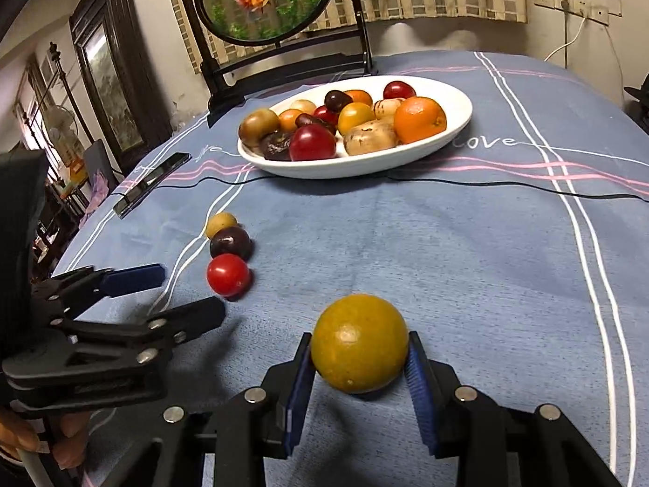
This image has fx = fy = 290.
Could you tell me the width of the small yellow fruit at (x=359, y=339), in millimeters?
37 millimeters
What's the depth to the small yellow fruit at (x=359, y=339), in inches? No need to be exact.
4 inches
